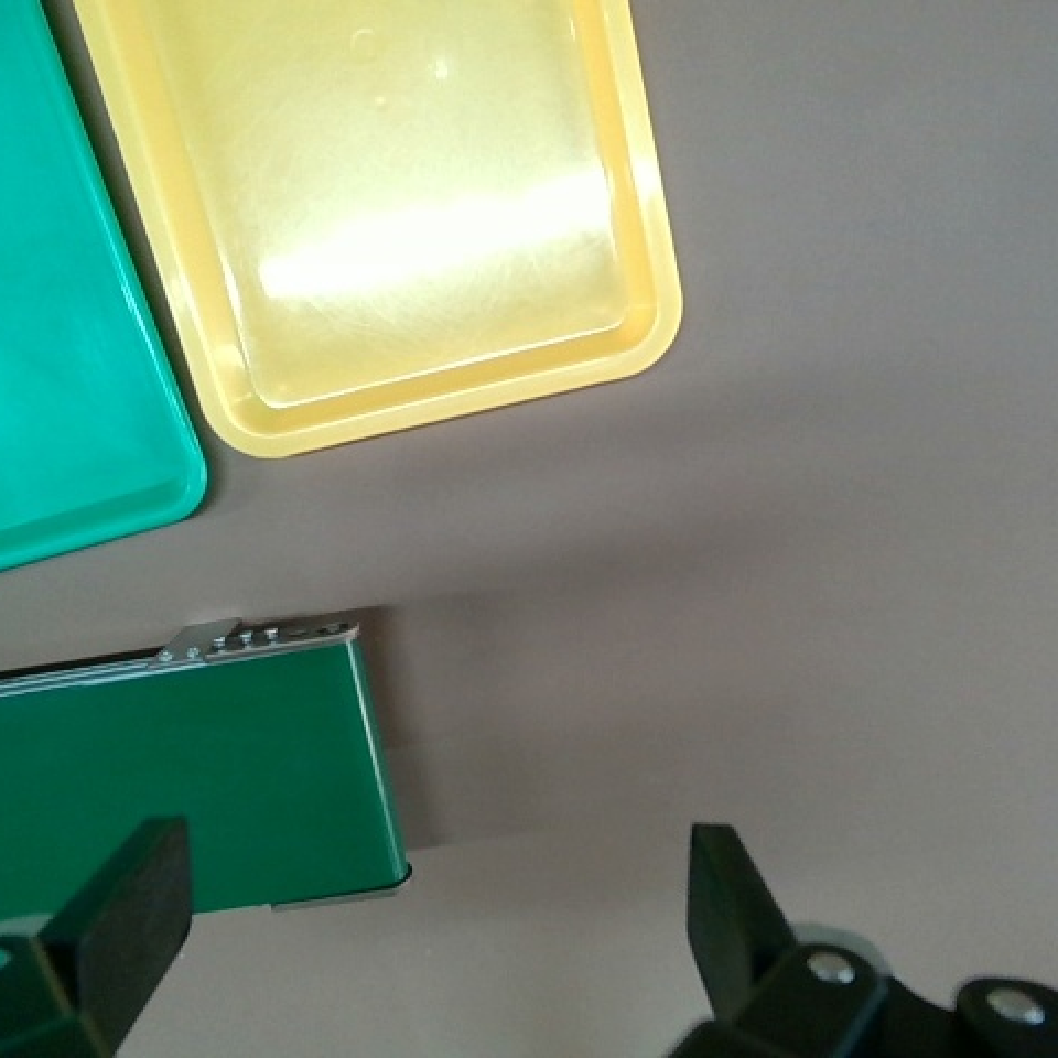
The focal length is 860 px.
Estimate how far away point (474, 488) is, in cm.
49.9
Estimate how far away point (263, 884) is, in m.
0.48
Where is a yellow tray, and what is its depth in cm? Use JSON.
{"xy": [389, 201], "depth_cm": 46.2}
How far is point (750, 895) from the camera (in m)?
0.12
